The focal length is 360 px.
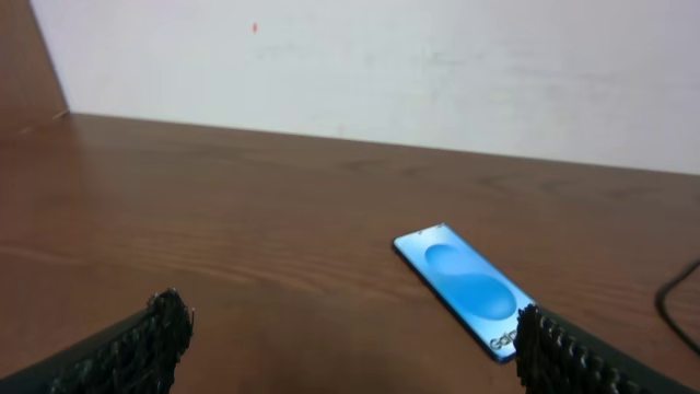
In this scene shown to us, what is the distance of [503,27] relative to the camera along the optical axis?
1.669 ft

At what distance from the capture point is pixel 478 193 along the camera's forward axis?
491 mm

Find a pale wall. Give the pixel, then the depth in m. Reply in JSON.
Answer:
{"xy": [372, 66], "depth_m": 0.548}

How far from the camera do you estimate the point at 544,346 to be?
0.275 feet

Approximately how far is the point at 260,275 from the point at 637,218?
485 millimetres

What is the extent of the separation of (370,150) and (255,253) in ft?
0.95

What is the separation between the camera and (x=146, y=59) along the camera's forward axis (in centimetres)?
56.7

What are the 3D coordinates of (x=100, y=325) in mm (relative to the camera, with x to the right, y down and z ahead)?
(-194, 99, 270)

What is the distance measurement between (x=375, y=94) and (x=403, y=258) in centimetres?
30.8

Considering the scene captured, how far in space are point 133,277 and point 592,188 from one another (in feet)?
1.96

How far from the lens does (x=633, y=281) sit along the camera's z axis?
0.36 meters

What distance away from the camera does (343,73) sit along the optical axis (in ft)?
1.83

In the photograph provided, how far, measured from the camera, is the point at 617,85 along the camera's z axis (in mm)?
539

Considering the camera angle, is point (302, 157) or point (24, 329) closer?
point (24, 329)

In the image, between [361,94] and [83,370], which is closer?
[83,370]

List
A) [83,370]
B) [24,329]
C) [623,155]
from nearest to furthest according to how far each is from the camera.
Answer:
[83,370] → [24,329] → [623,155]

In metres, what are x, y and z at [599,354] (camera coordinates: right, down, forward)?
(0.047, 0.030, 0.067)

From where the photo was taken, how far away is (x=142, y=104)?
60.7cm
